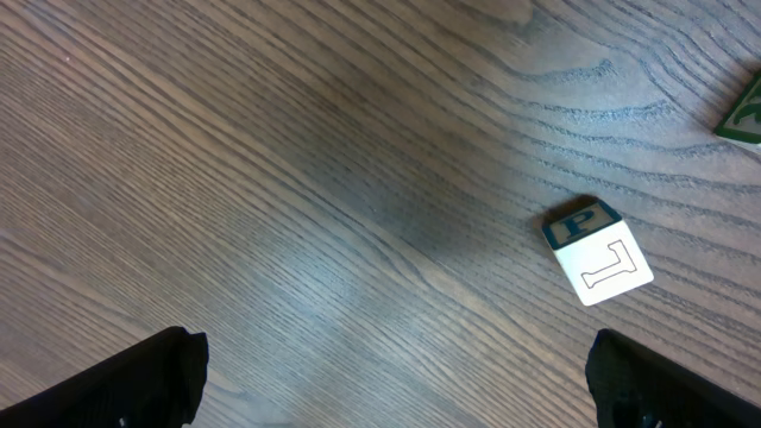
Question: Viewed from the camera, which direction does the teal-green cube at (739, 128) move if it trades places with the cream-white cube at (590, 239): left or right?
Answer: left

Question: If someone pokes the left side of the teal-green cube at (739, 128) from the camera's perspective, does it slide closer or farther with respect to the cream-white cube at (590, 239)?
Answer: farther

